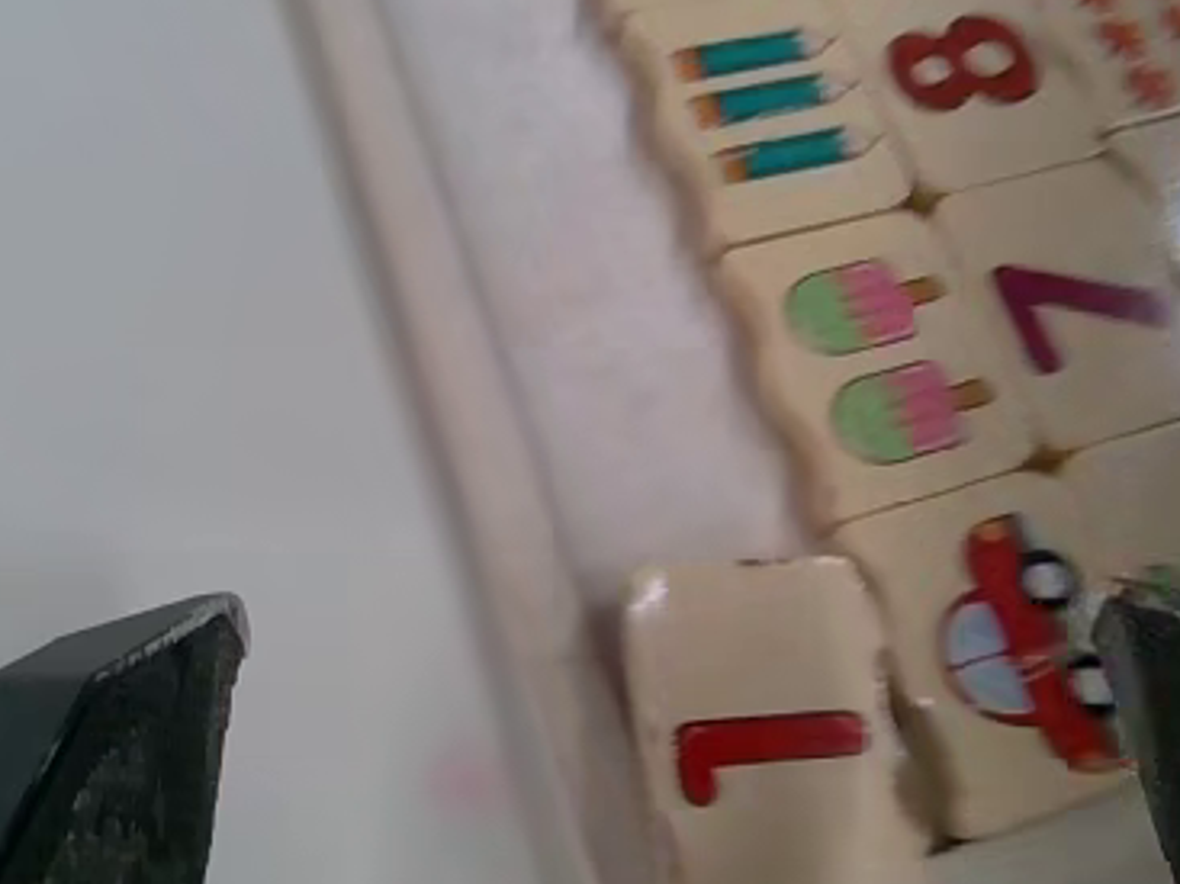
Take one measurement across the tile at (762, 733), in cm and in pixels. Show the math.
True size ≈ 2.7 cm
Edges: (640, 758), (886, 709)
Size in pixels = sqrt((886 - 640)^2 + (758 - 709)^2) = 251 px
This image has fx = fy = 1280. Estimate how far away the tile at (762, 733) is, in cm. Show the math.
Depth = focal length * true size / size in pixels = 1280 * 2.7 / 251 = 13.8 cm
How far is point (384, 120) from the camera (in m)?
0.157
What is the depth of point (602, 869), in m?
0.128
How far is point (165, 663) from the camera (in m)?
0.087
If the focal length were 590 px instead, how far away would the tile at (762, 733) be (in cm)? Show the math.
Depth = focal length * true size / size in pixels = 590 * 2.7 / 251 = 6.3 cm
